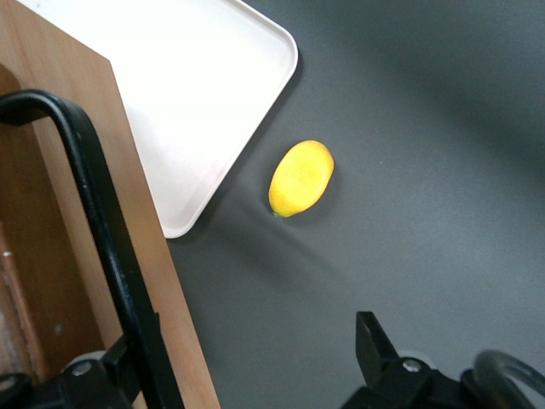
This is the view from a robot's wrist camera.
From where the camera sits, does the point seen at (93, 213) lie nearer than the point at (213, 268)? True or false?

True.

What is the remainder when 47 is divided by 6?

The remainder is 5.

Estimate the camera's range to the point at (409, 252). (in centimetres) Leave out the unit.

36.1

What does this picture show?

A yellow lemon-like object lies on a grey surface near a white tray, with a wooden item with a black handle at the left and black gripper parts at the bottom.

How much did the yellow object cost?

Can't tell from the photo.

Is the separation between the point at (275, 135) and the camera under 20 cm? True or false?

False.

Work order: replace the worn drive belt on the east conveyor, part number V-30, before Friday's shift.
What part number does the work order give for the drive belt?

V-30

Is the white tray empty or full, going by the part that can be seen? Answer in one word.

Empty

